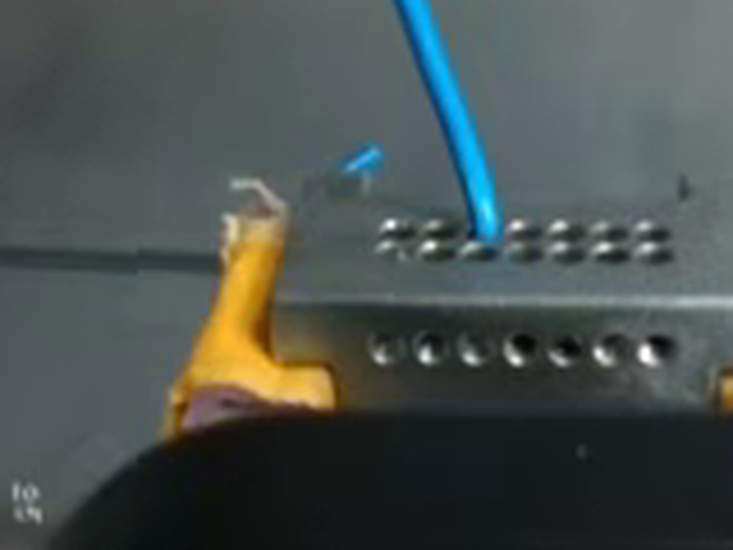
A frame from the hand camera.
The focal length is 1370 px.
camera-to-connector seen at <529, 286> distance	116 millimeters.
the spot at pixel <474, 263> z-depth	120 millimeters.
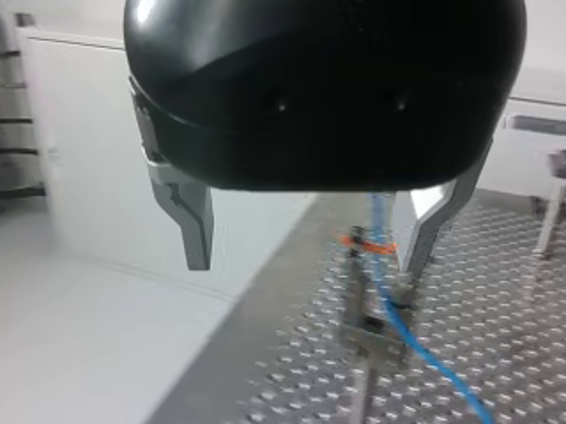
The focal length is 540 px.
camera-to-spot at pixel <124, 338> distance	1436 millimeters.
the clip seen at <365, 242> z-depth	228 millimeters.
